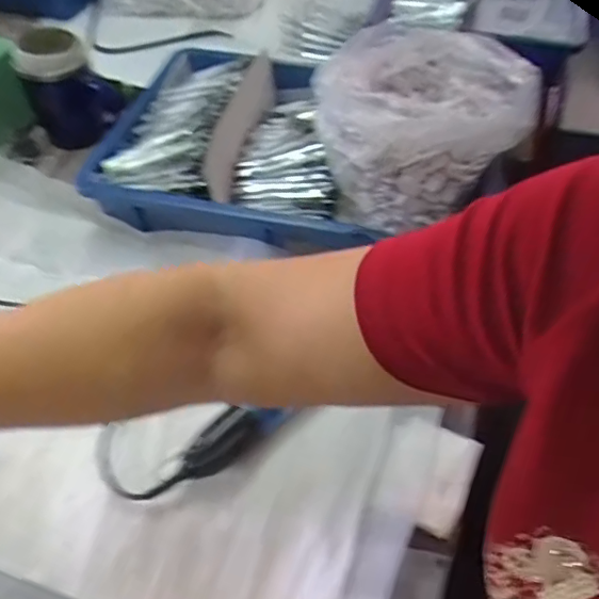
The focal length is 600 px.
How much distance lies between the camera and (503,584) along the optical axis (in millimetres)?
323

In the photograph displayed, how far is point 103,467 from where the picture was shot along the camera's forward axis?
1.577ft

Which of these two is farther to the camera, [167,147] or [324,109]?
[167,147]

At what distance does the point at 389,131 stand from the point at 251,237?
17.5cm

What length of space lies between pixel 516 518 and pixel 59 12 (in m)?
1.111

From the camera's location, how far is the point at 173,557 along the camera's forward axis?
451 millimetres

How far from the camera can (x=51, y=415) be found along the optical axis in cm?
33.5

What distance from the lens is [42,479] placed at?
48.9cm

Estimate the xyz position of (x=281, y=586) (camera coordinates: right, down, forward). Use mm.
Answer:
(-13, 211, 439)

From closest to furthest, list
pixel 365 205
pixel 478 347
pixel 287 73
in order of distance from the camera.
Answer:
1. pixel 478 347
2. pixel 365 205
3. pixel 287 73

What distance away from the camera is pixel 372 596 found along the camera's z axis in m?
0.415

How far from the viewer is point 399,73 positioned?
655 millimetres

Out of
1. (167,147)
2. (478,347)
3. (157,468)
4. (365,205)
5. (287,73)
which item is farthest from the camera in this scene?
(287,73)

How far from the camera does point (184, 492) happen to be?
475mm

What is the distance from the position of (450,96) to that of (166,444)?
455mm

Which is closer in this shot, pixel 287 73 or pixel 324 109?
pixel 324 109

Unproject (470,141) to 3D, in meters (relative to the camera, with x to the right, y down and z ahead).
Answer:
(0.156, -0.144, 0.545)

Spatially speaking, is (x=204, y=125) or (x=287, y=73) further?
(x=287, y=73)

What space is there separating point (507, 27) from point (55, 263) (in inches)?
29.63

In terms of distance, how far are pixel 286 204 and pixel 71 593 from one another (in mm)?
426

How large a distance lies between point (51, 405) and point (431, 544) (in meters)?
0.296

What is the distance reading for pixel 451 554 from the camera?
44.8cm

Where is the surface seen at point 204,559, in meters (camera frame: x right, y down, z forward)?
(-0.072, 0.195, 0.450)
